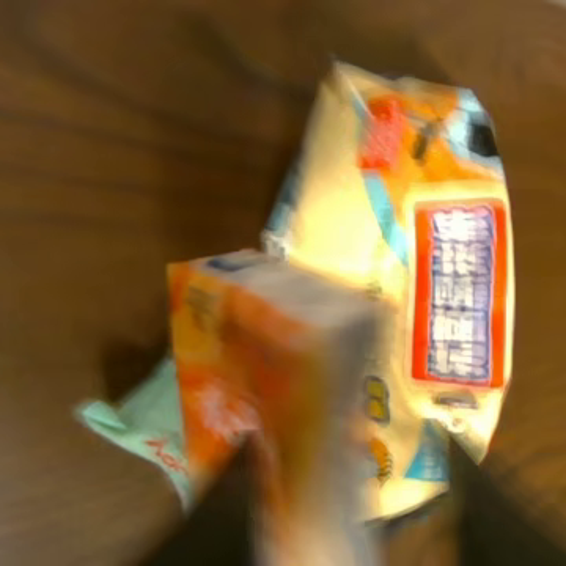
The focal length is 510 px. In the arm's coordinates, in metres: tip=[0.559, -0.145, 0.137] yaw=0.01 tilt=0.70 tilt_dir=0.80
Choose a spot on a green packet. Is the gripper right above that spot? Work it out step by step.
Green packet: pixel (139, 425)
Where the gripper would land: (166, 375)
Offset right in the picture ≈ -0.017 m
Offset up in the picture ≈ -0.011 m
Picture right, in the arm's axes = (cos(yaw), sin(yaw)) = (cos(0.01), sin(0.01)) = (1.000, 0.010)
Picture up, in the arm's axes = (-sin(yaw), cos(yaw)) = (-0.010, 1.000)
Move = offset right * picture right + offset up * picture up = -0.017 * (1.000, 0.010) + (-0.011) * (-0.010, 1.000) = (-0.017, -0.011) m
New position = tip + move = (0.559, -0.145) + (-0.017, -0.011) = (0.542, -0.156) m
Length of the move = sqrt((-0.017)^2 + (-0.011)^2) = 0.02025 m
Lined up (within 0.02 m)? 0.02025 >= 0.02, so no
